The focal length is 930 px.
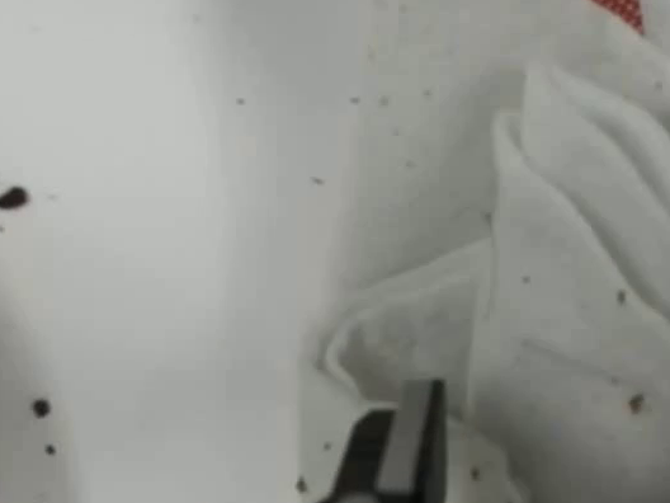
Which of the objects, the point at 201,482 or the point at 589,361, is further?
the point at 201,482

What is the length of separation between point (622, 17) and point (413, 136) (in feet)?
0.156

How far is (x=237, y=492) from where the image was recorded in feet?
0.678

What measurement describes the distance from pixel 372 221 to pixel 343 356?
0.091ft

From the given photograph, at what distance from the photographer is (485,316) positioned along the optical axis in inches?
6.92

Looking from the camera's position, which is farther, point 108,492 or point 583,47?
point 108,492

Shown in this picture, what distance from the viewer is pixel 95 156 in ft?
0.630

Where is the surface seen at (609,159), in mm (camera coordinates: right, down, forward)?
(52, -18, 172)

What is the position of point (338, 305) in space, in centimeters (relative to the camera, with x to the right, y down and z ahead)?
(0.1, 1.1, 19.3)

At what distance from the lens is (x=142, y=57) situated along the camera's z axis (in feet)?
0.615

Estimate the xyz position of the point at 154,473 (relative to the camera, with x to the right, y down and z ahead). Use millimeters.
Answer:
(-37, 47, 206)

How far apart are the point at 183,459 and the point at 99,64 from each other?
0.267 ft

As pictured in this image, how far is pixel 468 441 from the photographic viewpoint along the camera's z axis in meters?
0.173

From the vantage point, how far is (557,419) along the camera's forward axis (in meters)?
0.172

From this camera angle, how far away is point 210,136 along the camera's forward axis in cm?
19.0

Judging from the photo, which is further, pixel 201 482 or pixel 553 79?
pixel 201 482

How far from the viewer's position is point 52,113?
0.190 m

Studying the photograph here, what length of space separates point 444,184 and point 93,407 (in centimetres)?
8.6

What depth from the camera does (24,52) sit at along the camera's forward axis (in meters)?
0.188

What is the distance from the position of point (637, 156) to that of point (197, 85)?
8.5 centimetres
